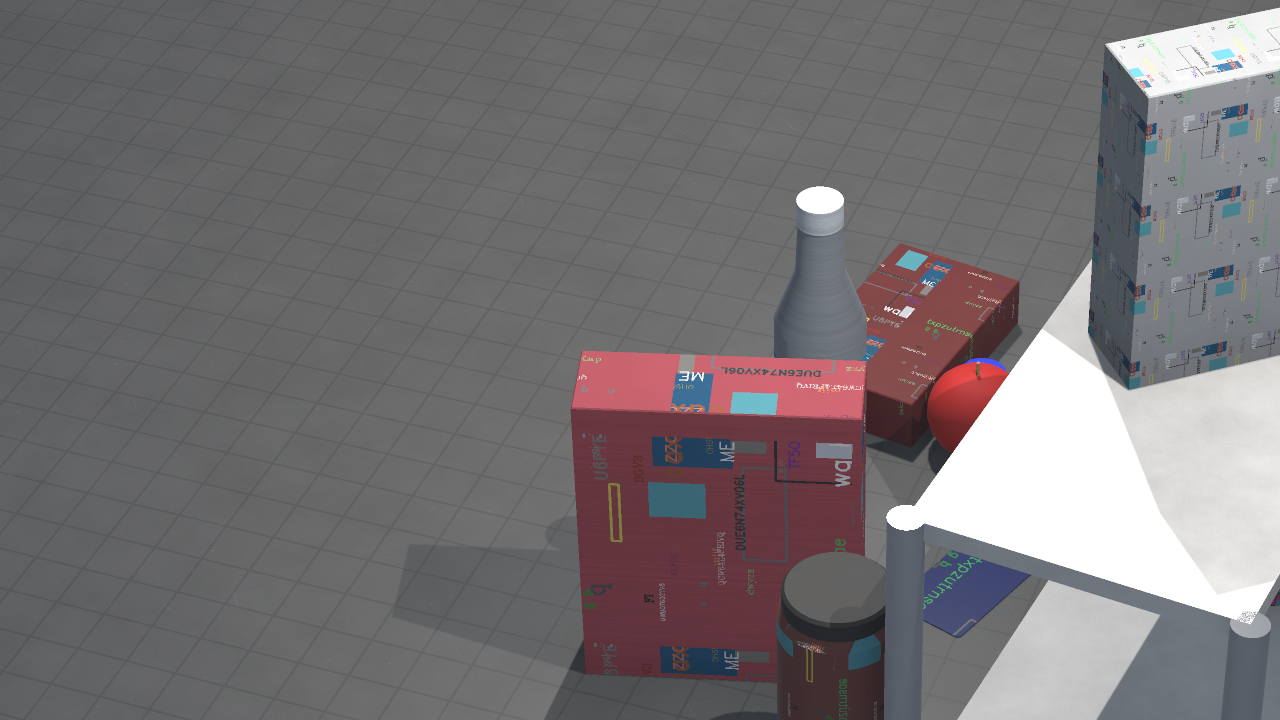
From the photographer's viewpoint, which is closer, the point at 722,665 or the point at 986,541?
the point at 986,541

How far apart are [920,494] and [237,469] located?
0.46 metres

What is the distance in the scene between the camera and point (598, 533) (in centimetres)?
208.9

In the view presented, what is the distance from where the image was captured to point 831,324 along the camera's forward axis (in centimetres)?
219.1

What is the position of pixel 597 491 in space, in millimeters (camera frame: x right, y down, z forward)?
(-26, 79, 2068)

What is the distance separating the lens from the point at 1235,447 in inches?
76.57

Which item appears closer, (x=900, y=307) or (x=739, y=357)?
(x=739, y=357)

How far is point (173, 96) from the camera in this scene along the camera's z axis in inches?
106.48

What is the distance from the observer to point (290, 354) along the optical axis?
7.987 ft

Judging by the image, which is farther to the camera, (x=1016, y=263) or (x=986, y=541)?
(x=1016, y=263)

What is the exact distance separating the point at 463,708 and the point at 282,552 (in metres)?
0.20

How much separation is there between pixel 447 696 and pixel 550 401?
0.986ft

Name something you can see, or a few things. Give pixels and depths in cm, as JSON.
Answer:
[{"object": "box", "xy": [926, 332], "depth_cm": 236.7}]

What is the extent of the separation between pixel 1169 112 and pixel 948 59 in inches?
33.13

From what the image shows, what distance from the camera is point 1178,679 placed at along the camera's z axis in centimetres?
212.1

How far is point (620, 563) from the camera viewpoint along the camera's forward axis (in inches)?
82.75

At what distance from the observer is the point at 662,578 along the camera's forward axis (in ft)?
6.91

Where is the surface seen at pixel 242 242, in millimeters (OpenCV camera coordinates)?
(-294, -87, 2545)
